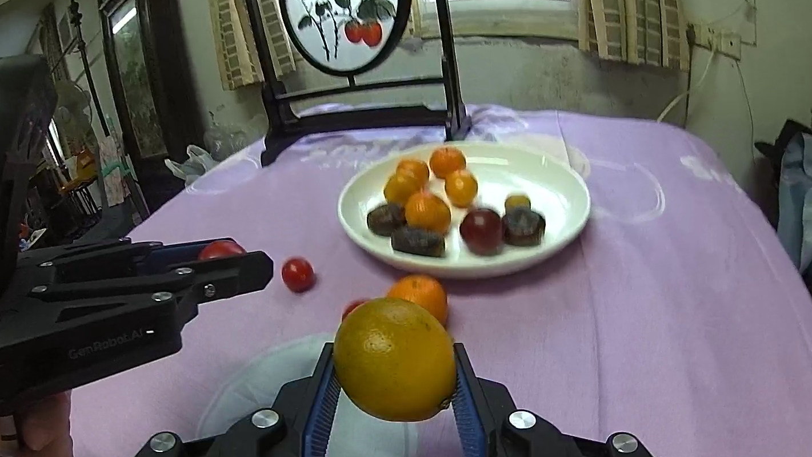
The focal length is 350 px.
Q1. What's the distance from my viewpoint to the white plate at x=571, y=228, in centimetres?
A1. 27.9 cm.

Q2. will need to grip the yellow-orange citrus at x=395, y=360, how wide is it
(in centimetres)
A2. I'd put it at 3.6 cm.

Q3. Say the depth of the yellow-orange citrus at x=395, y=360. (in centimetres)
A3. About 9.6 cm.

